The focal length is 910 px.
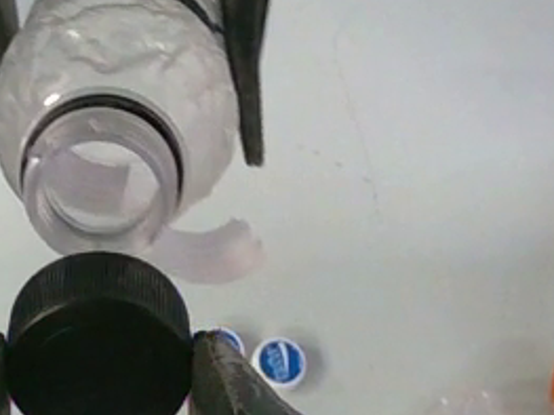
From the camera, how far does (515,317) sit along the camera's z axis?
0.571 m

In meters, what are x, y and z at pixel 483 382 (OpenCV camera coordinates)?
(0.115, 0.101, 0.547)

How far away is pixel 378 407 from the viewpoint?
0.526m

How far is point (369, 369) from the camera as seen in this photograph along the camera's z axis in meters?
0.535

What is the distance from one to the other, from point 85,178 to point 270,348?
0.359m

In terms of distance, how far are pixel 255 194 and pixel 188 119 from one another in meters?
0.388

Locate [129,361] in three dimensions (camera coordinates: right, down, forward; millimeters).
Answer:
(-23, 24, 137)

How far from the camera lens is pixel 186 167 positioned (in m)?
0.182

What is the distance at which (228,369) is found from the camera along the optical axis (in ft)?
0.396

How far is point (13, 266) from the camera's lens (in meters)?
0.513

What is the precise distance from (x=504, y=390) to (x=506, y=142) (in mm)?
170

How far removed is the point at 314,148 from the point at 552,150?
0.159m

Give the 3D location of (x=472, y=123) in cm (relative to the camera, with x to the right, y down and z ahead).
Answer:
(12.4, -5.5, 63.2)

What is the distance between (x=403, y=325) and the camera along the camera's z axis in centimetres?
55.3

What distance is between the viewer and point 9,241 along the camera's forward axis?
0.519 meters

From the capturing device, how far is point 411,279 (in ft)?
1.863
